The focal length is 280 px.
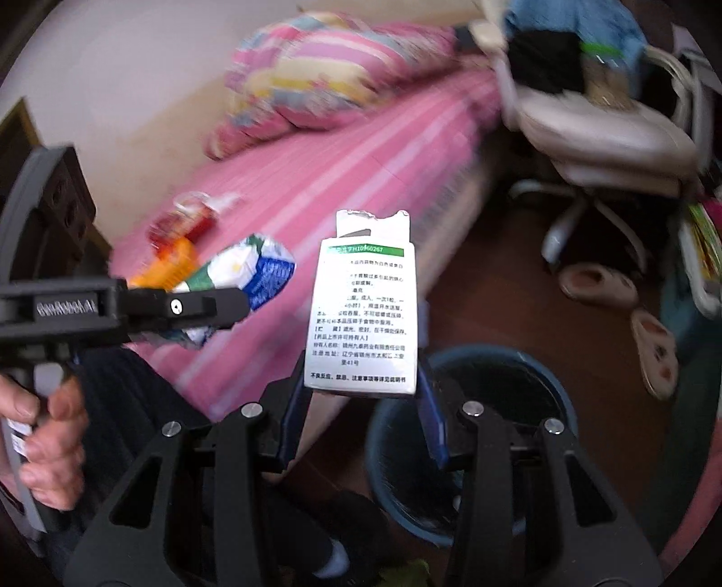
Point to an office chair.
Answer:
[600, 121]

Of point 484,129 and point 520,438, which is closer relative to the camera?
point 520,438

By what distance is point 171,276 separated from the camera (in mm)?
336

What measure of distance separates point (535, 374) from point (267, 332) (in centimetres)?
36.7

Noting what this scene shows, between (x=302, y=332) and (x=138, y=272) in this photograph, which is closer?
(x=302, y=332)

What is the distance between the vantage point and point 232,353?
0.339m

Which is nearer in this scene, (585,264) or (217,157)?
(585,264)

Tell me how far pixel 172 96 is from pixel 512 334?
2344 mm

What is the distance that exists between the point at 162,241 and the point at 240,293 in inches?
20.47

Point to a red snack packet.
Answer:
(185, 221)

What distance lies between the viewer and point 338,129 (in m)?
0.636

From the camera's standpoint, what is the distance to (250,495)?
0.047m

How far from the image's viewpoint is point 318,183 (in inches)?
17.51

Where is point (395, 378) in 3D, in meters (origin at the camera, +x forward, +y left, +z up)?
(0.100, -0.012, -0.033)

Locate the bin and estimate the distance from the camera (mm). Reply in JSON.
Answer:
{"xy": [530, 388], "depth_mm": 320}

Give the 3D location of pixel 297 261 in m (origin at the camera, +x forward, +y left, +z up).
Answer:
(0.396, 0.094, 0.042)

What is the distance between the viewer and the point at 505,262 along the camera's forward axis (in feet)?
2.577

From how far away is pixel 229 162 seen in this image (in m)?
0.990

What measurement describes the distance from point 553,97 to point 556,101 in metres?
0.038

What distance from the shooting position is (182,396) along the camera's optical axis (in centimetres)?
29.8
